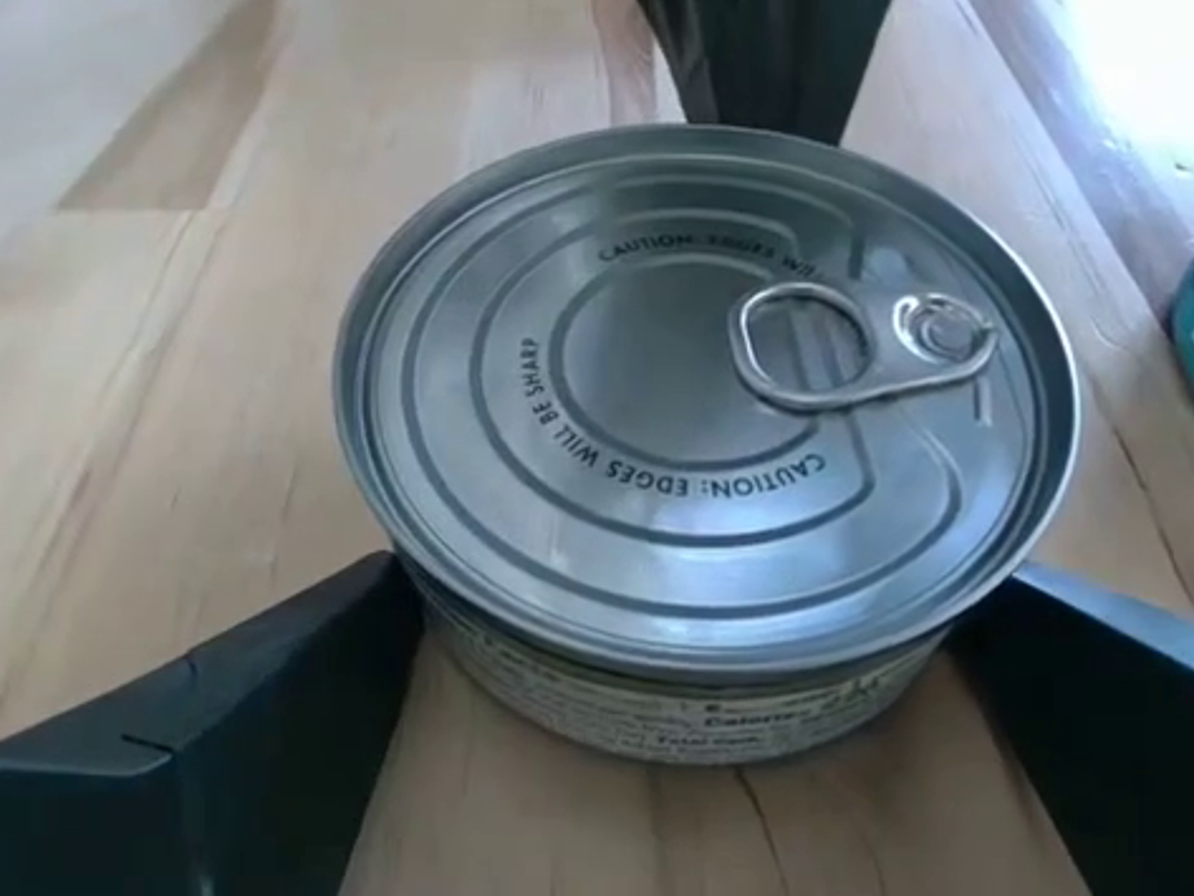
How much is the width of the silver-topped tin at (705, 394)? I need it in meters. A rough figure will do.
Just about 0.08 m.
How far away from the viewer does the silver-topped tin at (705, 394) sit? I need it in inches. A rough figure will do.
3 in from the camera.
